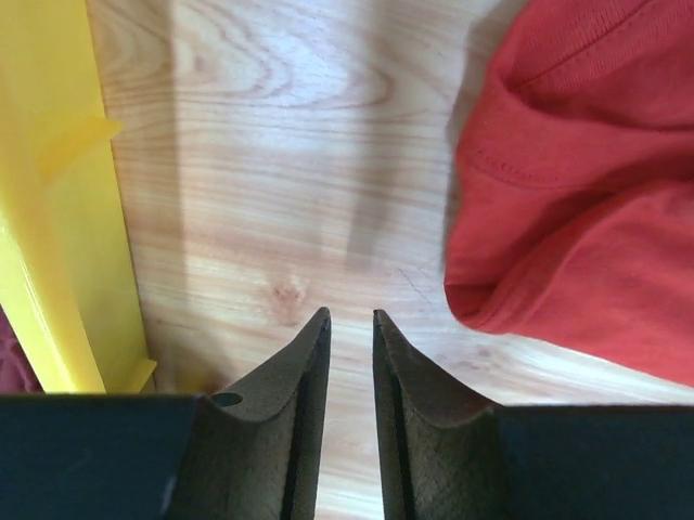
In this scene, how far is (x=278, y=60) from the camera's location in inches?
4.71

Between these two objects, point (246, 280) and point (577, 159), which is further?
point (246, 280)

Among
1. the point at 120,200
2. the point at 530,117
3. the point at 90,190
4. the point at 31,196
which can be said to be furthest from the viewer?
the point at 120,200

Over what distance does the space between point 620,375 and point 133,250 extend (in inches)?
8.68

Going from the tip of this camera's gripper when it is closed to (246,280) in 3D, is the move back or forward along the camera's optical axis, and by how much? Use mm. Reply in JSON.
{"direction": "forward", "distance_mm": 30}

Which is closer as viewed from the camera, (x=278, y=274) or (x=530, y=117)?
(x=530, y=117)

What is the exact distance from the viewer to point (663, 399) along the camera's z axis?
0.647 feet

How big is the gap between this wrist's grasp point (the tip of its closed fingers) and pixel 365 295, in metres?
0.029

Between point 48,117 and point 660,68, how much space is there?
6.13 inches

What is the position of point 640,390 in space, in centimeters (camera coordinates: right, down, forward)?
(13.3, 6.0, 19.5)

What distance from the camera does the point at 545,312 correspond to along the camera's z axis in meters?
0.146

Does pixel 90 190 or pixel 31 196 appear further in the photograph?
pixel 90 190

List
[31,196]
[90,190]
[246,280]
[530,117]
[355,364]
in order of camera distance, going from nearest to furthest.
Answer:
[31,196] → [530,117] → [90,190] → [246,280] → [355,364]

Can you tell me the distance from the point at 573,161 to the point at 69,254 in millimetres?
151

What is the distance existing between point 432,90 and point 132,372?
18.0 cm

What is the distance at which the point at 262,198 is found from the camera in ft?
0.495

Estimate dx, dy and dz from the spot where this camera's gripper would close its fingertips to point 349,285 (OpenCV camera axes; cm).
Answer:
(-0.1, -1.1, 2.5)

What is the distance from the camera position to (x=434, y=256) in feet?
0.520

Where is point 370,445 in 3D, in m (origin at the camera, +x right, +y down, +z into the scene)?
(0.010, 0.113, 0.261)

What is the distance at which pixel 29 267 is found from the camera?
96 millimetres

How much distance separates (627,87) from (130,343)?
20.9 cm

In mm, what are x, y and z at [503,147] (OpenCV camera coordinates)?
(41, -32, 116)

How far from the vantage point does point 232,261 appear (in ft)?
0.566

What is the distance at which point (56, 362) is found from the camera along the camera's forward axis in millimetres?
119

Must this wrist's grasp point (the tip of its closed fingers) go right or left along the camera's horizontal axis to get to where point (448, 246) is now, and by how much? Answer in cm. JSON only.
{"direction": "right", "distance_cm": 3.3}

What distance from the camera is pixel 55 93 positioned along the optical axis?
4.23 inches

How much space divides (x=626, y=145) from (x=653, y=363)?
0.089m
